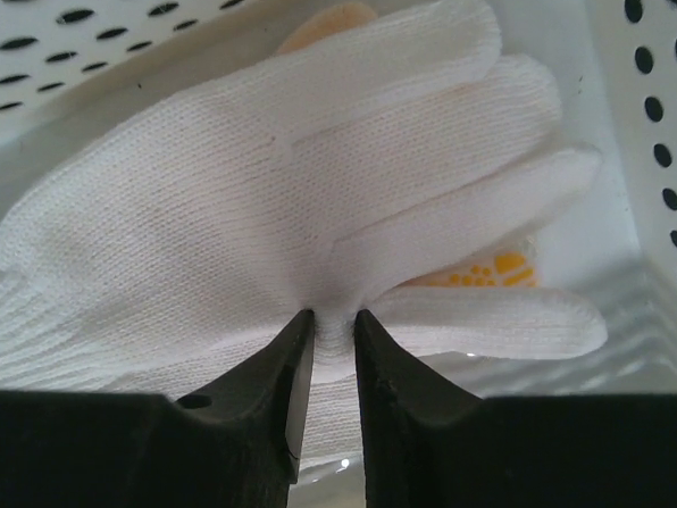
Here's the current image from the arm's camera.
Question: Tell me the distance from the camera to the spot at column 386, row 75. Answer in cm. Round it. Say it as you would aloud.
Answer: Thirteen centimetres

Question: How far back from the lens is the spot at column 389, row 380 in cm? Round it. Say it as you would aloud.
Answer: Nine centimetres

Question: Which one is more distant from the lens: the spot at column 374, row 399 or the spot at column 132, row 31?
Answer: The spot at column 132, row 31

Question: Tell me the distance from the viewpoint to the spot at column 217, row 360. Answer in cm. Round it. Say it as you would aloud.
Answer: Fifteen centimetres

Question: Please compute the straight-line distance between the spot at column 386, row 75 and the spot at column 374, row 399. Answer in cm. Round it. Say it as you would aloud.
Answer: Nine centimetres

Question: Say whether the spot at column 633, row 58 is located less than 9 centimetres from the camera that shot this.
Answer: No

